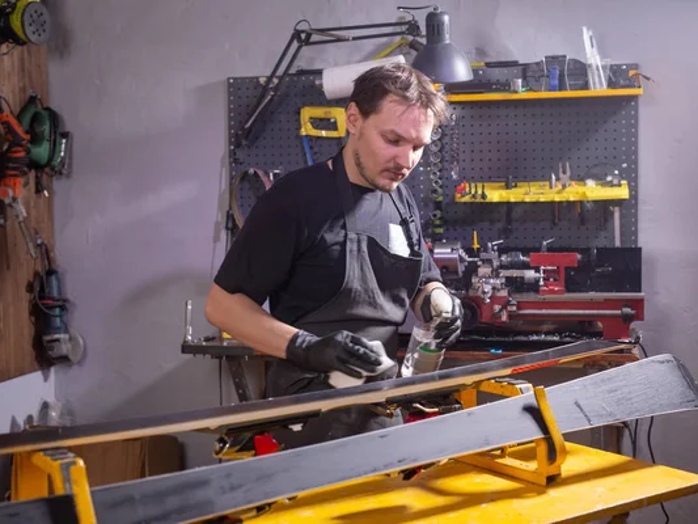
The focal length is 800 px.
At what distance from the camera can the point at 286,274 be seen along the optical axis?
1.86 m

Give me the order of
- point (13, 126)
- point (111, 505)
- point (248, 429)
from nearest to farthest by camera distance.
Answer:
point (111, 505) → point (248, 429) → point (13, 126)

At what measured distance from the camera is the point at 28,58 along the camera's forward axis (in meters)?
3.43

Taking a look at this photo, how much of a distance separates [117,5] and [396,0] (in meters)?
1.23

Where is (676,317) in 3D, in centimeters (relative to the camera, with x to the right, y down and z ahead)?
(132, 22, 322)

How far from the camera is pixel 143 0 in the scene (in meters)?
3.52

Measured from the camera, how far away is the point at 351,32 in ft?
11.1

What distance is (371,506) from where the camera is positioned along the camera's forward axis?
54.0 inches

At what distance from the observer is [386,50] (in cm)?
331

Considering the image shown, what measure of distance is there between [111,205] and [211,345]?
3.23 ft

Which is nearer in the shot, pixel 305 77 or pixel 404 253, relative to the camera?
pixel 404 253

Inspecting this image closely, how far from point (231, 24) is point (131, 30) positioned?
0.45 meters

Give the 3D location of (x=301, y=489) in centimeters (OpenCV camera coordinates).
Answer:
(-7, 32, 114)

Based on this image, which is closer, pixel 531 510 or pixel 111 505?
pixel 111 505

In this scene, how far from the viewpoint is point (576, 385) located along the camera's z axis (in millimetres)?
1521

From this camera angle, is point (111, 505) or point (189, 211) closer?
point (111, 505)

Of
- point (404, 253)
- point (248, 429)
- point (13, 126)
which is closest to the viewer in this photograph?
point (248, 429)

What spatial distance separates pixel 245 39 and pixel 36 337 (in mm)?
1556

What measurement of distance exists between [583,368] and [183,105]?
6.56 ft

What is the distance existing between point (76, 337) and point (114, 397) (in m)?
0.32

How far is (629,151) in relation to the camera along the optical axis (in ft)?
10.5

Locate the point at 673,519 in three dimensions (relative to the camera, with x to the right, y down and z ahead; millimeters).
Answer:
(1310, 1038, 3222)

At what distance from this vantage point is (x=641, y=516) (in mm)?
3246
